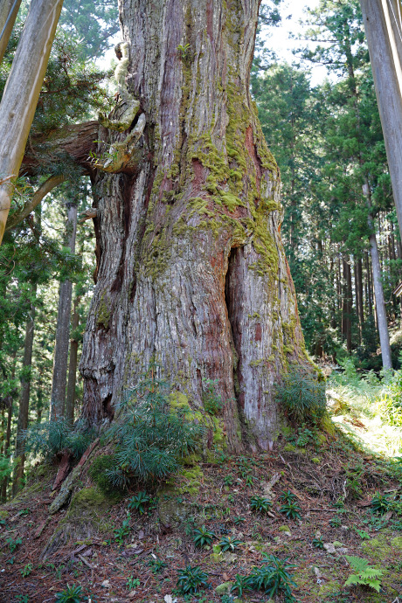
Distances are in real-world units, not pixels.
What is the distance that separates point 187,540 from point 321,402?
197 cm

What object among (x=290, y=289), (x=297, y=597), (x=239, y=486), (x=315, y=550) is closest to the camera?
(x=297, y=597)

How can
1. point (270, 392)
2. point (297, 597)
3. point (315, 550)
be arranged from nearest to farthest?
point (297, 597)
point (315, 550)
point (270, 392)

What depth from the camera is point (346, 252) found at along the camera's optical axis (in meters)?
18.7

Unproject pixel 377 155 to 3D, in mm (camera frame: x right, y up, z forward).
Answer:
(7409, 6122, 17234)

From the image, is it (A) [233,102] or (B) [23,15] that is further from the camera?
(B) [23,15]

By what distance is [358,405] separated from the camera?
7164 millimetres

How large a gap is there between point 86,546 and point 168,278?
254cm

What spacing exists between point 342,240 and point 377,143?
4339mm

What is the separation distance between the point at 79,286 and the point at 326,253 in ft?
45.1

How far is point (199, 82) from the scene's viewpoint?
5.29 meters

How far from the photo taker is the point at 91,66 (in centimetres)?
568

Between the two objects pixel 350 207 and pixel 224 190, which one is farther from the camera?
pixel 350 207

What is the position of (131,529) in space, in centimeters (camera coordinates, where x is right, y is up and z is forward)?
(-53, -173, 312)

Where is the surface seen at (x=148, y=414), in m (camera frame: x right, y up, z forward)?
(-0.42, -0.91, 3.28)

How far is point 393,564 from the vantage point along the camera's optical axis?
2623mm

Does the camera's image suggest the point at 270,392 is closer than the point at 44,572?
No

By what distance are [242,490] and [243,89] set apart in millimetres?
5052

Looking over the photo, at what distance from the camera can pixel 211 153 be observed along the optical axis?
4.91m

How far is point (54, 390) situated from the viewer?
12023mm

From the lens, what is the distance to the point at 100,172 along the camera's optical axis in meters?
5.93

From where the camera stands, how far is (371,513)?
3.34 meters

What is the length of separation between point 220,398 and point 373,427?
302 centimetres
